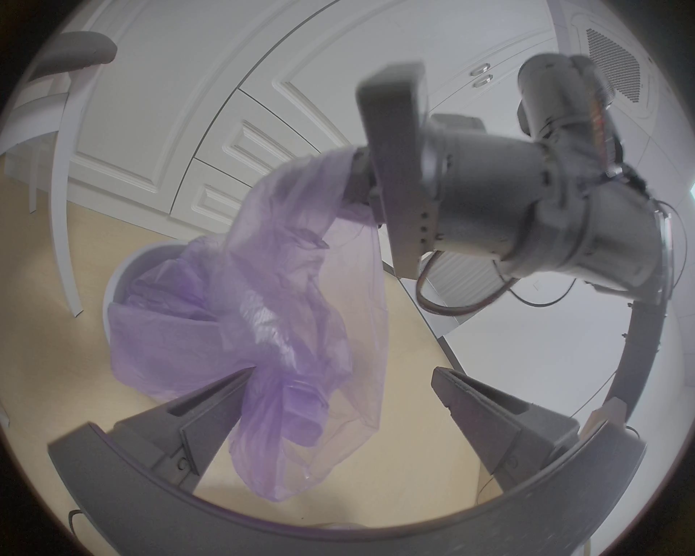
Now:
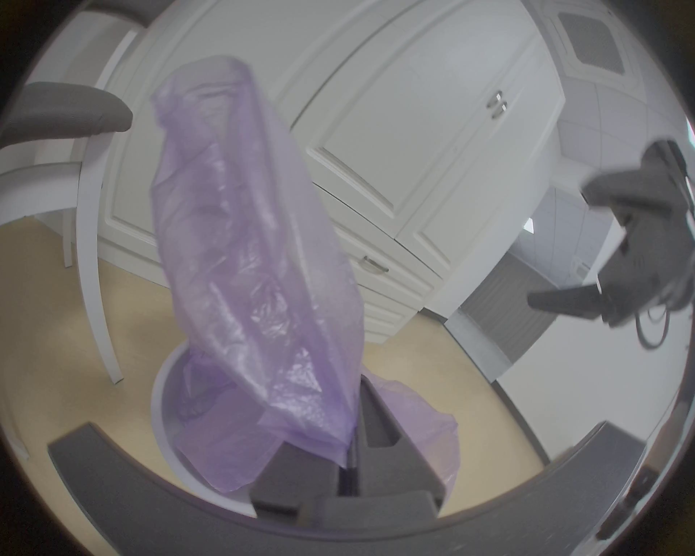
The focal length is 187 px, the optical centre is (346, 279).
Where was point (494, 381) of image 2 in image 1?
[441, 337]
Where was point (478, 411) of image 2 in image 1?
[422, 361]
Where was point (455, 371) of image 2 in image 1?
[405, 323]
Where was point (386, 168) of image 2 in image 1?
[351, 109]
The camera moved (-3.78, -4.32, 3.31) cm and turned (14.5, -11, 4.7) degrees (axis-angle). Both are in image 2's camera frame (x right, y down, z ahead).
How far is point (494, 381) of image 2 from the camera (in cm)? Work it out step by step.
Match in image 1: (441, 337)
Lens distortion: too large to triangulate
Estimated depth: about 148.6 cm
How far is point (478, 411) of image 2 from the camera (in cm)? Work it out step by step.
Match in image 1: (422, 361)
Lens distortion: too large to triangulate
Estimated depth: about 93.8 cm
